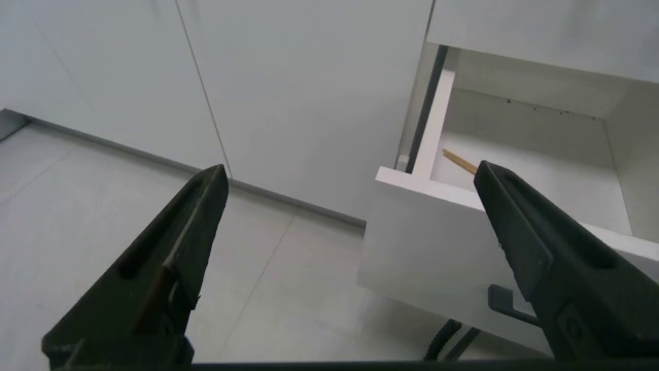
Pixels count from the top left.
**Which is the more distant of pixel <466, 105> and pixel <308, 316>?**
Pixel <308, 316>

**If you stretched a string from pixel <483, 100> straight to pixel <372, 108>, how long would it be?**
23.8 cm

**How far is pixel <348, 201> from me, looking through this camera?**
72.0 cm

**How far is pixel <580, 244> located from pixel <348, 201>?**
63.6 cm

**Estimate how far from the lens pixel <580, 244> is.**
8.4 cm

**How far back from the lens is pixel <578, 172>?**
51.3 cm

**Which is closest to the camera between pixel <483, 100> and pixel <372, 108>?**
Pixel <372, 108>

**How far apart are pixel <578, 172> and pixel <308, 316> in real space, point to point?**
55.5 cm

